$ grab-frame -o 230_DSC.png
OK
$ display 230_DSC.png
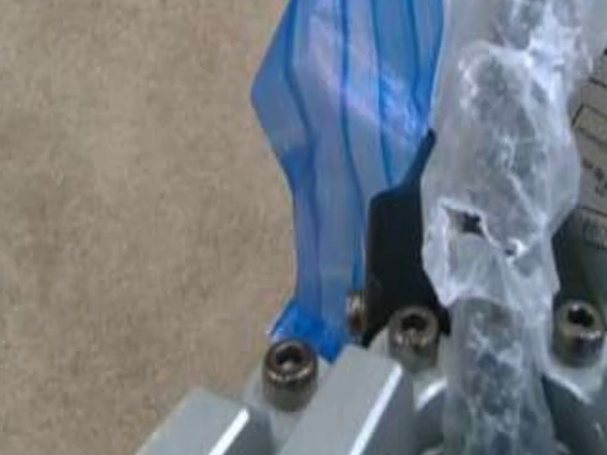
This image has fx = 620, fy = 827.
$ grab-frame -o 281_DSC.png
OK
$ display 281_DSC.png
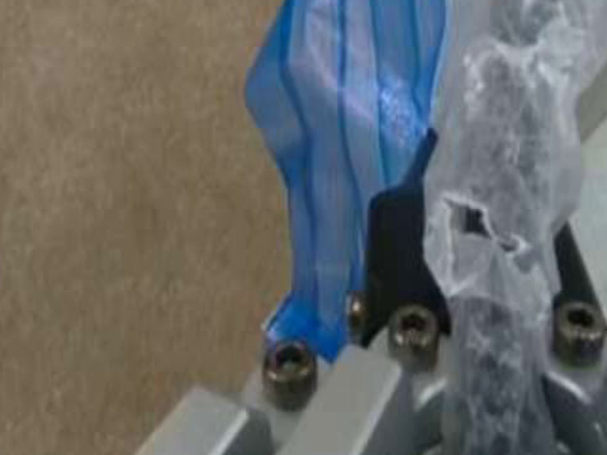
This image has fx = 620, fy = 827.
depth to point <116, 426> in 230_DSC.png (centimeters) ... 42.9
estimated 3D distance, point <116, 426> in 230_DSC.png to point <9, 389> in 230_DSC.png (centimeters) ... 7.2
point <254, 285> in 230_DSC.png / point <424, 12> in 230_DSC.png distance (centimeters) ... 31.3
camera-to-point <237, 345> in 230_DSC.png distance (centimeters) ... 43.6
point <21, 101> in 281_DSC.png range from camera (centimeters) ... 52.6
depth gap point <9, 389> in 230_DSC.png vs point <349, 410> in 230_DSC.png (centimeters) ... 35.1
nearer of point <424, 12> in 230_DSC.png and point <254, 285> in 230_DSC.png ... point <424, 12> in 230_DSC.png
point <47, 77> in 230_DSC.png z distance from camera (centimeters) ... 49.1
